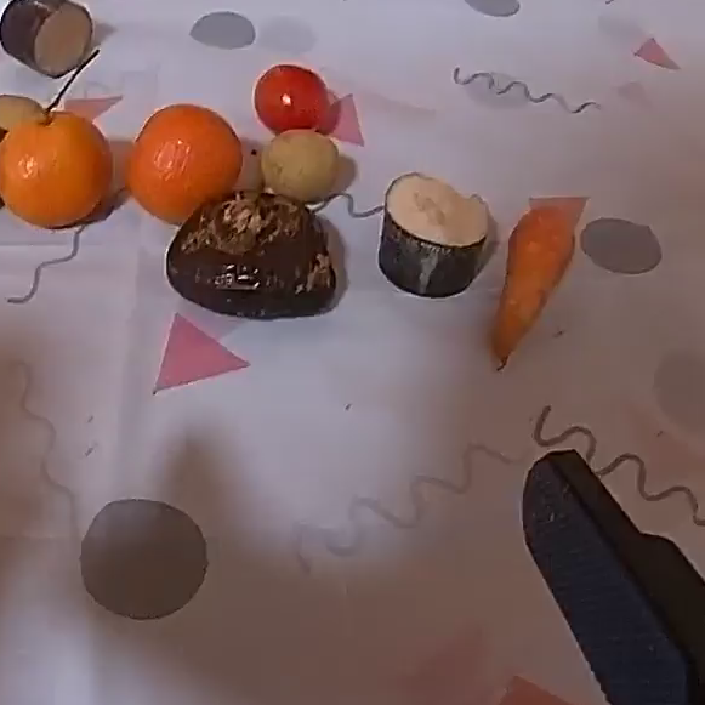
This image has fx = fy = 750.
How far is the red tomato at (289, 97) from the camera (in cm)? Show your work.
Real size ≈ 2.8 cm
Endpoints: (254, 101), (327, 94)
Size in pixels = √((327 - 254)² + (101 - 94)²) = 73 px
Depth = focal length · real size / size in pixels = 750 · 2.8 / 73 = 28.8 cm
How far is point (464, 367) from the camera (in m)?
0.204
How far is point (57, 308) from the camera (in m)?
0.220
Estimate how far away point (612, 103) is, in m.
0.302
